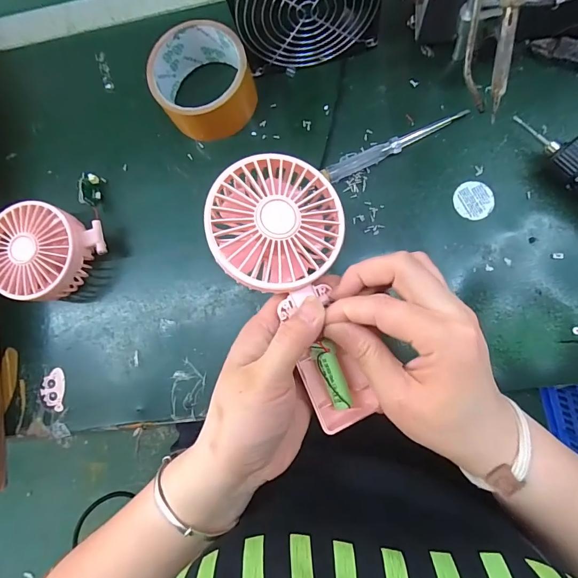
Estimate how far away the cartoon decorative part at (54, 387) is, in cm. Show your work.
Opposite edges: (57, 367), (54, 411)
Real size ≈ 4.3 cm
Size in the image = √((57 - 54)² + (411 - 367)²) = 44 px
Focal length ≈ 370 px
Depth = focal length × real size / size in the image = 370 × 4.3 / 44 = 36.2 cm
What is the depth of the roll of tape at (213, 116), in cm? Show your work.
Opposite edges: (201, 19), (201, 141)
Real size ≈ 11.3 cm
Size in the image = 141 - 19 = 122 px
Depth = focal length × real size / size in the image = 370 × 11.3 / 122 = 34.3 cm
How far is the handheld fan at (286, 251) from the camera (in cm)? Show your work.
Opposite edges: (226, 170), (377, 410)
Real size ≈ 18.9 cm
Size in the image = √((377 - 226)² + (410 - 170)²) = 284 px
Depth = focal length × real size / size in the image = 370 × 18.9 / 284 = 24.6 cm
